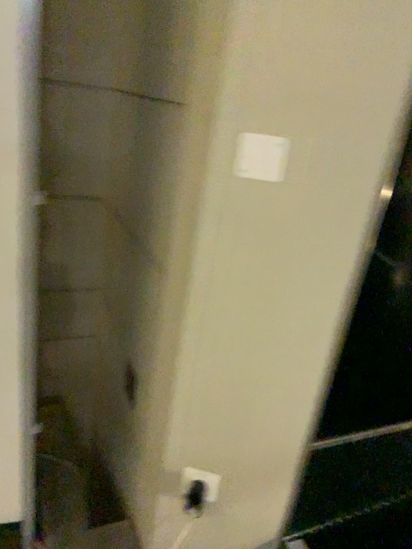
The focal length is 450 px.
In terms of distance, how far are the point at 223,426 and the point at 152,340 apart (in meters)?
0.28

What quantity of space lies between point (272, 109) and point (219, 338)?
1.66 feet

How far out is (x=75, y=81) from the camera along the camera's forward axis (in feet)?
4.40

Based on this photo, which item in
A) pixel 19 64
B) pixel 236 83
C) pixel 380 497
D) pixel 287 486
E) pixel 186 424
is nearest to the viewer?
pixel 236 83

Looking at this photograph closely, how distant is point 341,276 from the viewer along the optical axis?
0.98 meters

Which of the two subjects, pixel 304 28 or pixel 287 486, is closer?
pixel 304 28

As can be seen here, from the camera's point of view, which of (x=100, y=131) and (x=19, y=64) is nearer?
(x=19, y=64)

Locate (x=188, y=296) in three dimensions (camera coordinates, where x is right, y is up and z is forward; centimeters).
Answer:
(-4, -6, 101)

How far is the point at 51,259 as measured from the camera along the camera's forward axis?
1.62 m

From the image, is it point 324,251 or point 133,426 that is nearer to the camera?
point 324,251

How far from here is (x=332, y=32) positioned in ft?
2.61

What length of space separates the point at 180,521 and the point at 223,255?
2.39 ft

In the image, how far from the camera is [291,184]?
894 mm

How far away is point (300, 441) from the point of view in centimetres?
115

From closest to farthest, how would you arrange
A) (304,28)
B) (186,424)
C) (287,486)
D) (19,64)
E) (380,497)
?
(304,28), (19,64), (186,424), (287,486), (380,497)

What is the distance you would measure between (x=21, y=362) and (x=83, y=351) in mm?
687

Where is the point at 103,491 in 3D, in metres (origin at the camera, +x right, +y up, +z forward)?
(-0.33, -0.73, 1.49)

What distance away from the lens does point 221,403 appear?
109 cm

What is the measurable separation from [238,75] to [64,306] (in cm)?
118

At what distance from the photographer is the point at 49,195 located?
1.33m

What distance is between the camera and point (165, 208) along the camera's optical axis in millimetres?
1022

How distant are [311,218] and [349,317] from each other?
0.92ft

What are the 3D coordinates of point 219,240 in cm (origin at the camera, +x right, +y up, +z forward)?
(3, 6, 96)
